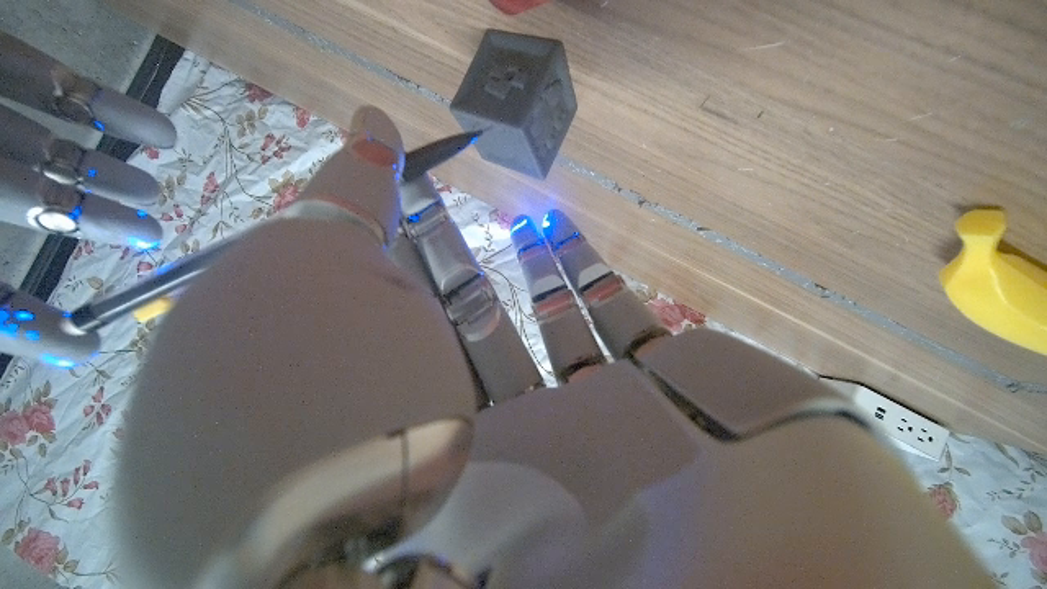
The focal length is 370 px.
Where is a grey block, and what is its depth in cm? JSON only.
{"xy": [514, 103], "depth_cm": 21.2}
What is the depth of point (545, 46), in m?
0.212
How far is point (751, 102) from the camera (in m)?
0.185
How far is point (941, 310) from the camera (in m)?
0.268
